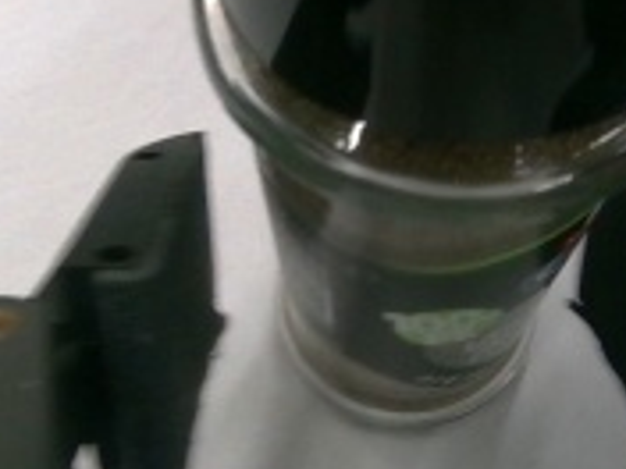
the point at 378,360 observed depth: 9.1cm
camera depth of the point at 176,282: 7.0cm
the point at 151,278 distance to camera: 6.5cm
distance from camera to the point at 112,8: 16.5cm
more distant of the point at 104,307 / the point at 62,140: The point at 62,140
distance the point at 151,278 to the point at 62,140: 9.5cm
d(the point at 119,151, the point at 112,8): 3.5cm
